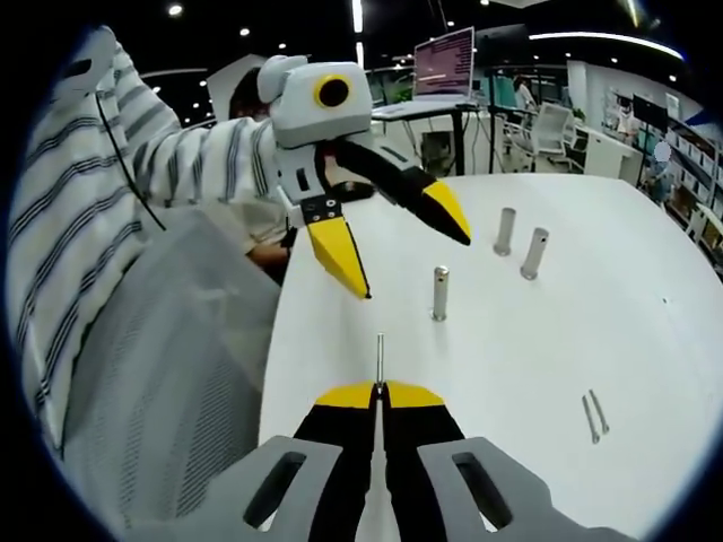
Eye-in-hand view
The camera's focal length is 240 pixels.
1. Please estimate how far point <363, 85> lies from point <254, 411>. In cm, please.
32.7 cm
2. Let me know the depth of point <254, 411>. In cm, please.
21.3 cm
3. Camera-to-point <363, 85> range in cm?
13.3 cm
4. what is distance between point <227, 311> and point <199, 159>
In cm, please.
18.6 cm
